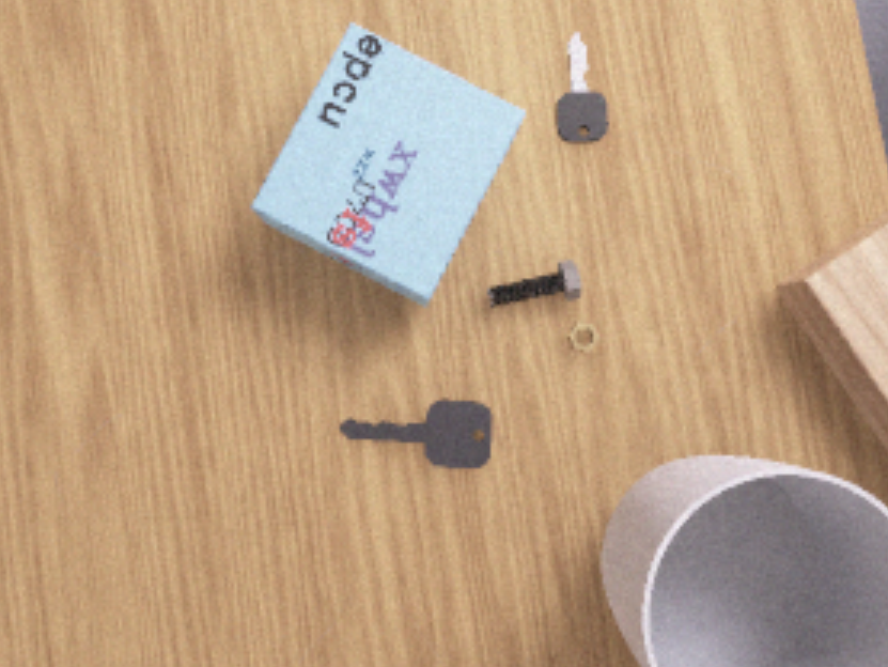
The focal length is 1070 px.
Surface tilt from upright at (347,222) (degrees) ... 90 deg
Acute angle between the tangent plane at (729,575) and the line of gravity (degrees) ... 90 deg
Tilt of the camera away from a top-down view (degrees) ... 2 deg
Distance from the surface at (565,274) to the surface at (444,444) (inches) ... 2.9 inches
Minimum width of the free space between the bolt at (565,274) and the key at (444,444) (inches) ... 1.3 inches
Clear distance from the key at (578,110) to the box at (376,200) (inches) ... 0.6 inches
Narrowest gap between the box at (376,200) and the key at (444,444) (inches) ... 1.3 inches
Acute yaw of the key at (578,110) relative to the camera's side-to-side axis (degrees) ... 87 deg
